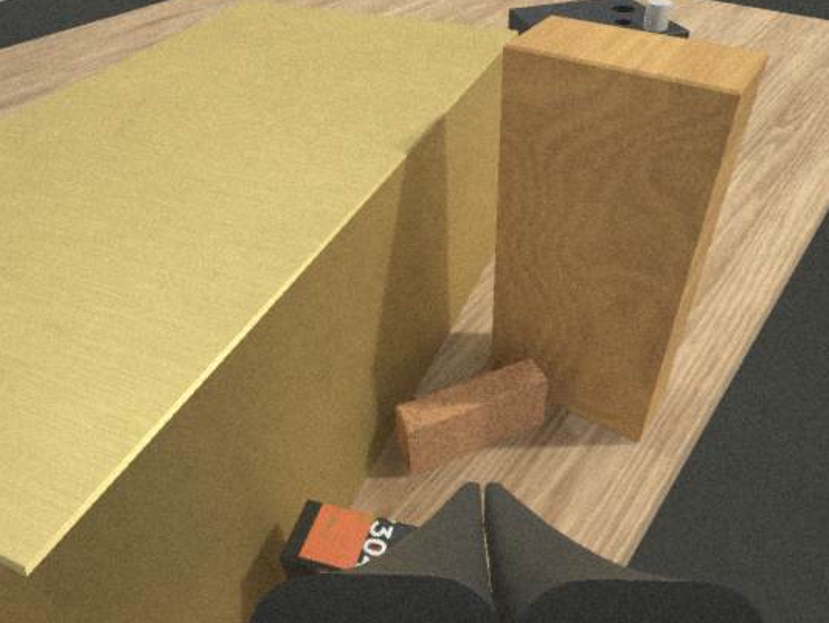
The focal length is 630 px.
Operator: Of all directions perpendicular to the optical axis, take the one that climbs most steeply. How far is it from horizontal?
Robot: 47 degrees
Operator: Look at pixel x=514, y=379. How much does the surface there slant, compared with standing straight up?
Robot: 89 degrees
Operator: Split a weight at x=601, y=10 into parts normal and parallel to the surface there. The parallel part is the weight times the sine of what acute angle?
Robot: 0 degrees
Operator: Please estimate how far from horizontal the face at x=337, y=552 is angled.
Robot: 0 degrees
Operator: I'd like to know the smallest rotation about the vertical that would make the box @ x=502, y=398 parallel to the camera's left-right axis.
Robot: 22 degrees
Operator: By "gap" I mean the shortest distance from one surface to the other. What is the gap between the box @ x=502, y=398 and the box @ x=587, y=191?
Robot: 0.4 cm
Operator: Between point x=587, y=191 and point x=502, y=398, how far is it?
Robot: 7.7 cm
